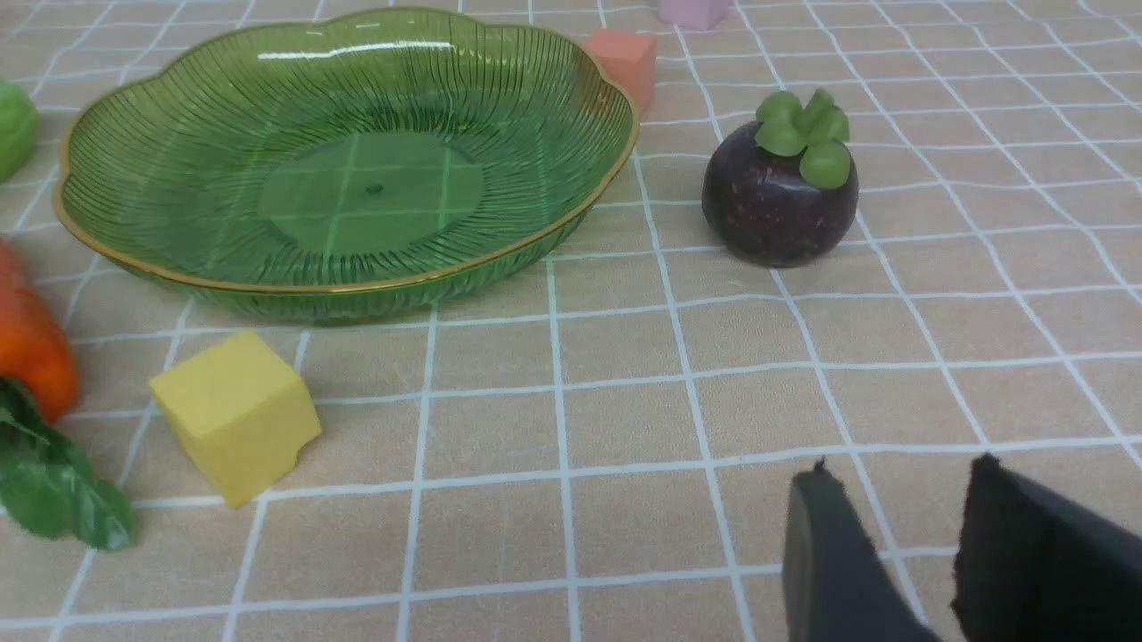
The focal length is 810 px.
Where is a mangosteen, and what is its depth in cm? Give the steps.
Location: (779, 190)
Edges: (727, 245), (848, 124)
Apparent size = sqrt((848 - 727)**2 + (245 - 124)**2) = 171 px
Physical size ~ 6.6 cm
Depth = focal length * physical size / apparent size = 810 * 6.6 / 171 = 31.3 cm
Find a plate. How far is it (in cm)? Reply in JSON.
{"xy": [354, 161], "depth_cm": 40.8}
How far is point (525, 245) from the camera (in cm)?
30.2
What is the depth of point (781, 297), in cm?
33.2
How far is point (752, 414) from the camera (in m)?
0.286
